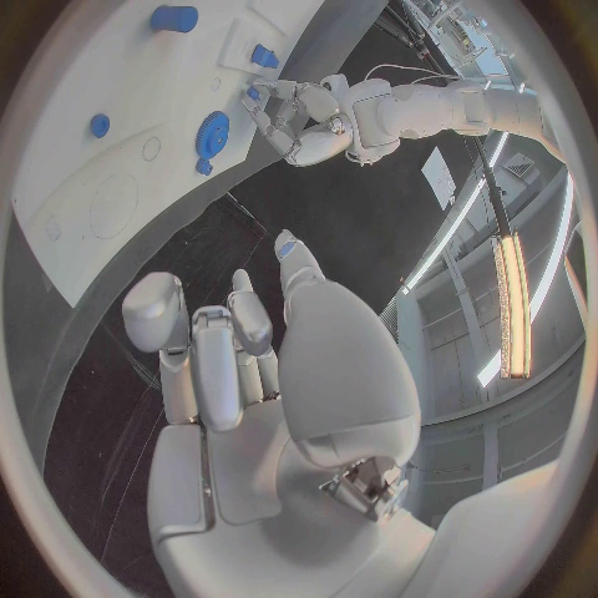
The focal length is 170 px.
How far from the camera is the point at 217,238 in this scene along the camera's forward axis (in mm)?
769

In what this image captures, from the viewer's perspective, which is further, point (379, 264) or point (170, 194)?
point (379, 264)

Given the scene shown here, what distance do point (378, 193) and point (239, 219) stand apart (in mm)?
804

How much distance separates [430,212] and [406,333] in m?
1.518

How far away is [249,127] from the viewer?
0.856 feet

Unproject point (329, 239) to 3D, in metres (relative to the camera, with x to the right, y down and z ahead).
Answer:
(0.214, -0.274, 0.948)

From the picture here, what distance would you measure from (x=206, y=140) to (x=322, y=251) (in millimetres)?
871

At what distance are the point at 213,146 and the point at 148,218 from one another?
0.121m

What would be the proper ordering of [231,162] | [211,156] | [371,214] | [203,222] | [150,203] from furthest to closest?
[371,214] > [203,222] > [231,162] > [211,156] > [150,203]

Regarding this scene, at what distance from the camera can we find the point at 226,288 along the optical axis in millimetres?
748

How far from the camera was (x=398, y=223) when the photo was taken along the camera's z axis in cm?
87.9

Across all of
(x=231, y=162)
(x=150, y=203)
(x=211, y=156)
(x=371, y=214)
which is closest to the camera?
(x=150, y=203)

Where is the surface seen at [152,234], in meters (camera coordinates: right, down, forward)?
(-0.214, -0.077, 0.196)

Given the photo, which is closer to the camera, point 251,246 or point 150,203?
point 150,203

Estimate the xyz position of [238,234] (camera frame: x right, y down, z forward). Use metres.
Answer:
(-0.293, -0.274, 0.854)

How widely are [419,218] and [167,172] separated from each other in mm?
1222

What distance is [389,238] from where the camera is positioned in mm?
918

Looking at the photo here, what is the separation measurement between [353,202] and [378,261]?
0.339 m

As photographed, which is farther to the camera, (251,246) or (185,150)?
(251,246)

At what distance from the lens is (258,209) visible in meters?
0.917

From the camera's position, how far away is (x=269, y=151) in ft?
1.410

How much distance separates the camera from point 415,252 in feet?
3.067

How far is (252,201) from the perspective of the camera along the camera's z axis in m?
0.895
